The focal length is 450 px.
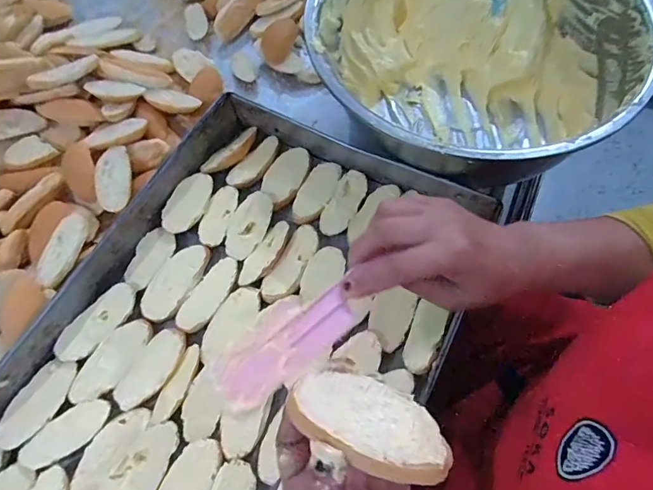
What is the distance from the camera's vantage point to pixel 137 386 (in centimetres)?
48.0

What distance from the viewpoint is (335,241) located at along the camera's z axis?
52.5 cm

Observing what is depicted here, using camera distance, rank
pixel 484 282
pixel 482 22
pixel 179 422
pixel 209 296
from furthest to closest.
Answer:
1. pixel 482 22
2. pixel 209 296
3. pixel 179 422
4. pixel 484 282

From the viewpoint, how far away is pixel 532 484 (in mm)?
269

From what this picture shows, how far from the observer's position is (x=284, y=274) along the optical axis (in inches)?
19.95

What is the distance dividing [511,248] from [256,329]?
7.10 inches

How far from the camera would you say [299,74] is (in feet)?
2.104

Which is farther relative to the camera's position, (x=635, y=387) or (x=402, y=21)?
(x=402, y=21)

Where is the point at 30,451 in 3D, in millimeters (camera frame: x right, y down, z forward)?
(-270, 188, 461)

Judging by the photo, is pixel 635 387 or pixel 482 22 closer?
pixel 635 387

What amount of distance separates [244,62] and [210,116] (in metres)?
0.140

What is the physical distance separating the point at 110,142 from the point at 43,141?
9.8 centimetres

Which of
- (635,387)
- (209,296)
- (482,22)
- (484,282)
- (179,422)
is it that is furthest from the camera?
(482,22)

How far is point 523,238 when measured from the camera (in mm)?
320

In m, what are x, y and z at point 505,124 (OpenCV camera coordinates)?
(0.241, -0.162, 0.581)

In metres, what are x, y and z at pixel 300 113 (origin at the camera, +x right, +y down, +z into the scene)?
(-0.035, -0.182, 0.621)

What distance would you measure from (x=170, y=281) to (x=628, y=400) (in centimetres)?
43.8

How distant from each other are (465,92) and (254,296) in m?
0.395

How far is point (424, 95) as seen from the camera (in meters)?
0.611

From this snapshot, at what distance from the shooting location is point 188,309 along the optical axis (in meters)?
0.505

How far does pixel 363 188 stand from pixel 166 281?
0.243m

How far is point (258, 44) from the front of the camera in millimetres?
659

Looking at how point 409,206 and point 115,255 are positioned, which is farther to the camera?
point 115,255
